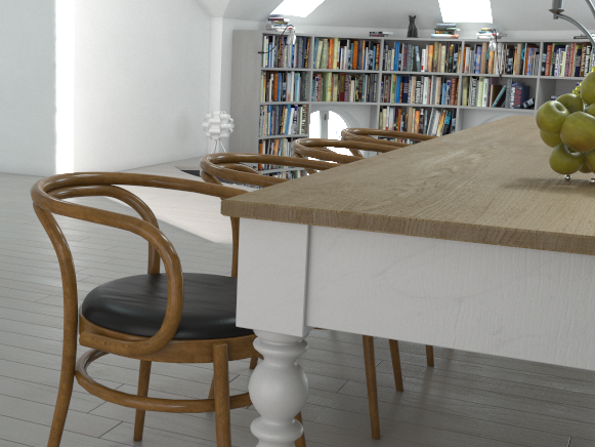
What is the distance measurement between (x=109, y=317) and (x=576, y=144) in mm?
980

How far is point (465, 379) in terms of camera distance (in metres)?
3.06

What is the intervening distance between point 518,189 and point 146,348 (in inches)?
30.4

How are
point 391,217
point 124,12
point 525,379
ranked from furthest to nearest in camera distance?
point 124,12 → point 525,379 → point 391,217

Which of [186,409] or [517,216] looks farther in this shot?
[186,409]

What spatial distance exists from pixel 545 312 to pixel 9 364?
6.98 feet

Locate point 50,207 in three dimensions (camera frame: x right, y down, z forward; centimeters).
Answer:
(-51, -3, 185)

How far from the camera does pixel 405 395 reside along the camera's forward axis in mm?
2878

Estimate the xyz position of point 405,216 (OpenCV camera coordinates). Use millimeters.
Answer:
(151, -9, 1303)

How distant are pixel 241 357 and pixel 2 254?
119 inches

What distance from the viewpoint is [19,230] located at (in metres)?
5.22

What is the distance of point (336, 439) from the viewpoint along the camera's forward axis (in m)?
2.50

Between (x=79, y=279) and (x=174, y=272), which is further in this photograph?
(x=79, y=279)

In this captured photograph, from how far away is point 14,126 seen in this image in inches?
302

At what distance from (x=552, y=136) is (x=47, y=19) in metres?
6.32

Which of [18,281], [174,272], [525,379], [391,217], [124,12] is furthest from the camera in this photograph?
[124,12]

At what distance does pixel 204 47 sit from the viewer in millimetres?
9615

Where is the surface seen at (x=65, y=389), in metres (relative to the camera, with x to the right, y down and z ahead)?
(-0.52, 0.37, 1.99)

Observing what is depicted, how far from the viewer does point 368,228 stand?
4.32 feet

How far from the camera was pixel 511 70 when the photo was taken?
1066 cm

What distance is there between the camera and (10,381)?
2.78 meters

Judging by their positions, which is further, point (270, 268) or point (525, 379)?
point (525, 379)

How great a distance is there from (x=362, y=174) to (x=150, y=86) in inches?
279
